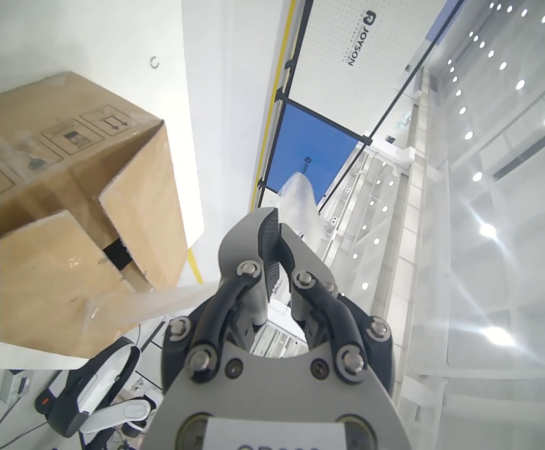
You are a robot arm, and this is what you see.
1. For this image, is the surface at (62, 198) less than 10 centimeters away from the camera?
No
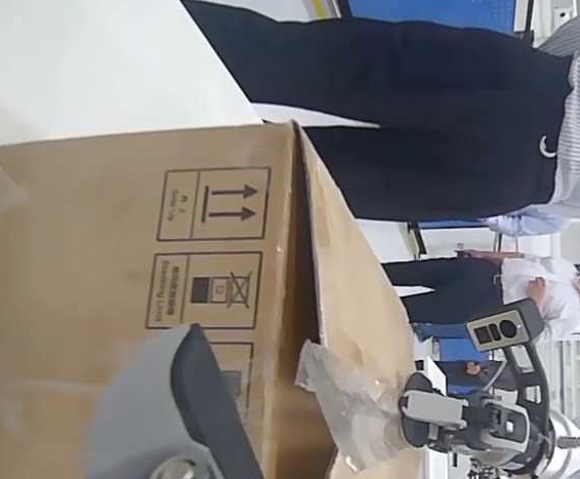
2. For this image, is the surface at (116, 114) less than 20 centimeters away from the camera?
No
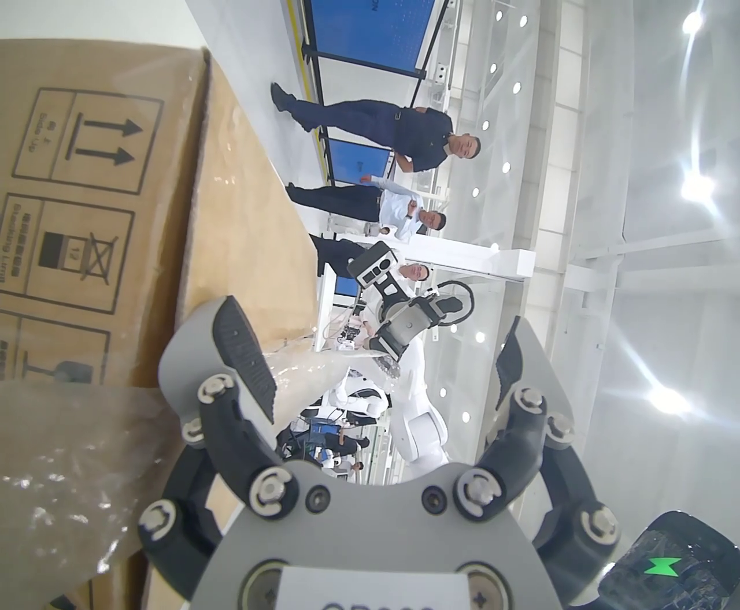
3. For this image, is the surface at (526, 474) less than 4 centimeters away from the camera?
No
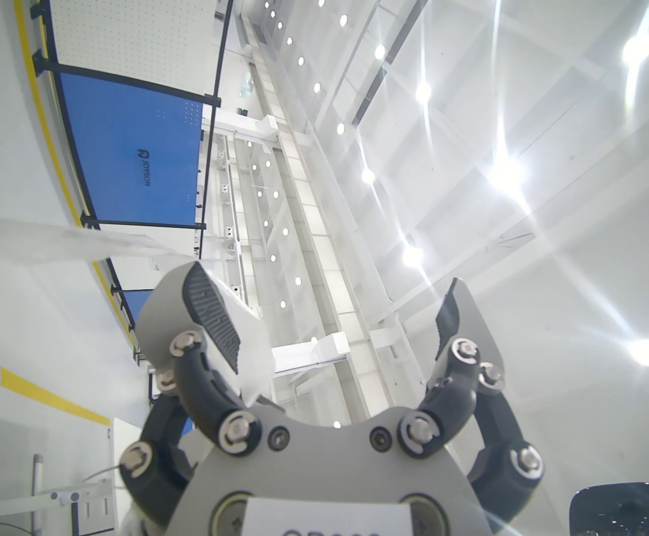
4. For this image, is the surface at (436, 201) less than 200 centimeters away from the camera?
No
